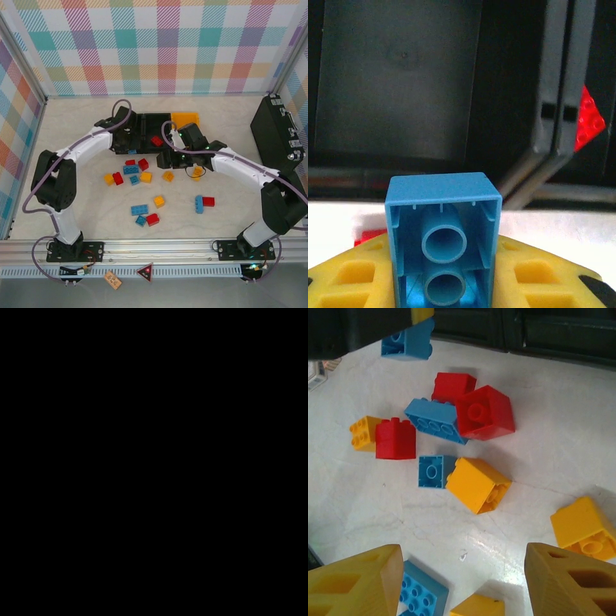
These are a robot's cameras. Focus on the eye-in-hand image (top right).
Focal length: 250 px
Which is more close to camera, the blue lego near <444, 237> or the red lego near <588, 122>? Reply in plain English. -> Between the blue lego near <444, 237> and the red lego near <588, 122>, the lens is nearest to the blue lego.
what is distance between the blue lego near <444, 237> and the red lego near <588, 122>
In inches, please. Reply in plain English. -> The segment joining the blue lego near <444, 237> and the red lego near <588, 122> has a length of 5.7 in.
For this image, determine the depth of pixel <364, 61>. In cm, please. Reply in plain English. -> The z-distance from the camera to pixel <364, 61> is 15.1 cm.
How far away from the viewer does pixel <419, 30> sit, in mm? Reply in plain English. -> The camera is separated from pixel <419, 30> by 160 mm.
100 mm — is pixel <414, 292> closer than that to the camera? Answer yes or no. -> Yes
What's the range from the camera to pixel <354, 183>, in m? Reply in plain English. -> Looking through the camera, pixel <354, 183> is about 0.122 m away.
